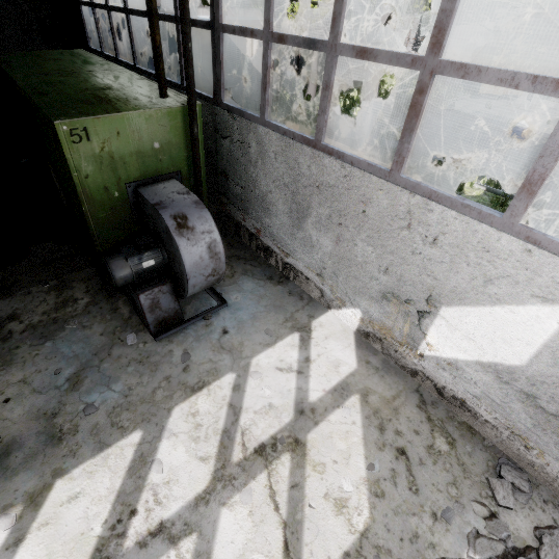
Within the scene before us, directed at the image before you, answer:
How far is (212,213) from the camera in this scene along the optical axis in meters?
8.11

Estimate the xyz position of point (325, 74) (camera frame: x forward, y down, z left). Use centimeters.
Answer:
(425, -264, -58)

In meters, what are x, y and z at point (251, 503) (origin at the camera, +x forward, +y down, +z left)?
(3.71, 2.46, 0.31)

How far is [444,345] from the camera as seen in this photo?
176 inches

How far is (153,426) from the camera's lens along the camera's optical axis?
421 cm

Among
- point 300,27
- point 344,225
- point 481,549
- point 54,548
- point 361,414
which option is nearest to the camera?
point 54,548

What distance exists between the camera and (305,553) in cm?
344

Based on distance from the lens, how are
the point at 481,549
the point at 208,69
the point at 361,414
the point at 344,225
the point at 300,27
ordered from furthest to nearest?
the point at 300,27
the point at 208,69
the point at 344,225
the point at 361,414
the point at 481,549

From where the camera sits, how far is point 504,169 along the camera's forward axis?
12.2 meters

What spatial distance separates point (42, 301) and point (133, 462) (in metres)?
3.46

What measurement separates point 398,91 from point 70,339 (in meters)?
21.1

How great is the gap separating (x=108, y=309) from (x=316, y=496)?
4.26 meters

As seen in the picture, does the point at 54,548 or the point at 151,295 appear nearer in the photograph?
the point at 54,548

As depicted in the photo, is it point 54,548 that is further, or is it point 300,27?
point 300,27

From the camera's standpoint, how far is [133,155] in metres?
4.68

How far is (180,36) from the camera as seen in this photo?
6.37 metres

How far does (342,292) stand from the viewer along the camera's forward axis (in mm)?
5577

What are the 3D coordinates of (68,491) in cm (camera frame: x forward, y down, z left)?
(359, 234, 233)

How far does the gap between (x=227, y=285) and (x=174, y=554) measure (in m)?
3.98

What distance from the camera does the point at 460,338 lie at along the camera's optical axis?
4.24m

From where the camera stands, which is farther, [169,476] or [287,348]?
[287,348]

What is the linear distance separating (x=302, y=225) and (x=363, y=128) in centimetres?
686

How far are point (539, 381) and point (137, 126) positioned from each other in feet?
19.0
